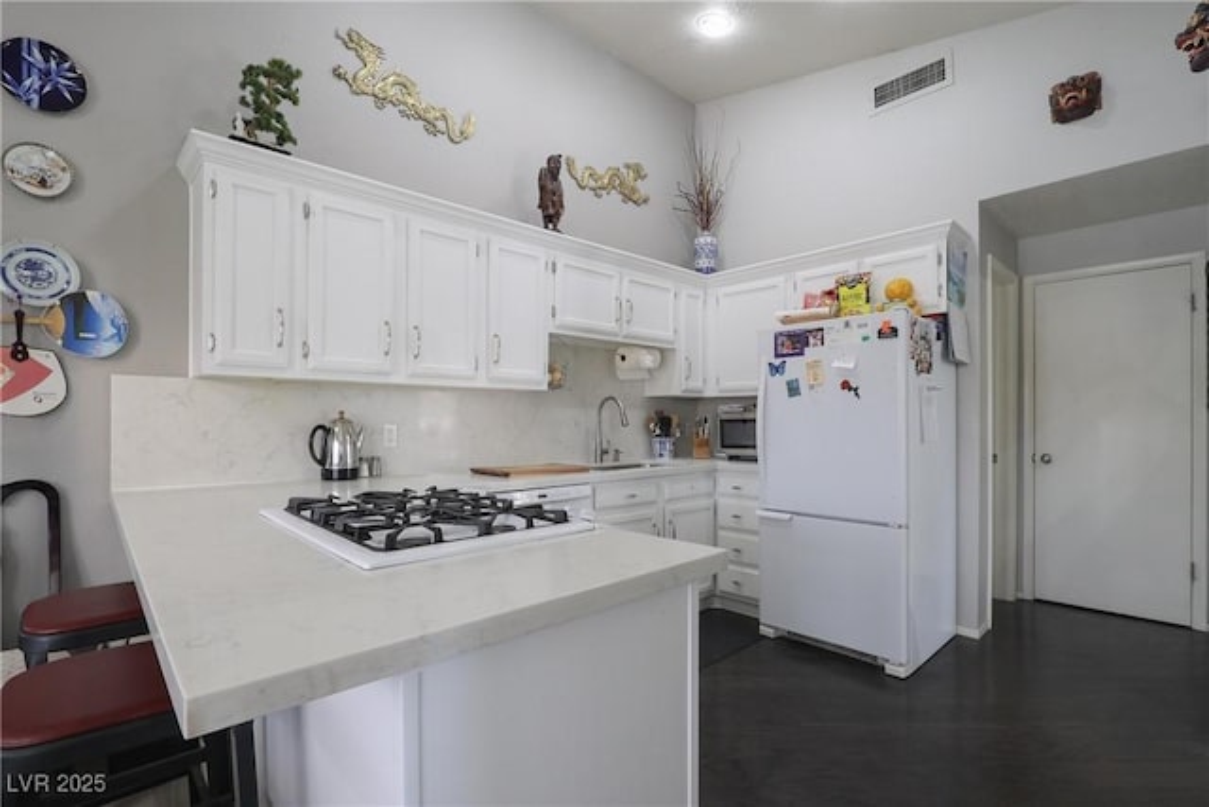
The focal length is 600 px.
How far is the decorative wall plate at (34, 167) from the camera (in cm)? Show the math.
Edge pixels: (3, 172), (74, 172)
True span ≈ 24.4 cm
Apparent span = 74 - 3 = 71 px
Depth = focal length × true span / apparent span = 600 × 24.4 / 71 = 206.2 cm
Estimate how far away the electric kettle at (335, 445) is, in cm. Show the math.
Edge pixels: (339, 411), (339, 480)
True span ≈ 30.0 cm
Apparent span = 480 - 411 = 69 px
Depth = focal length × true span / apparent span = 600 × 30.0 / 69 = 260.9 cm
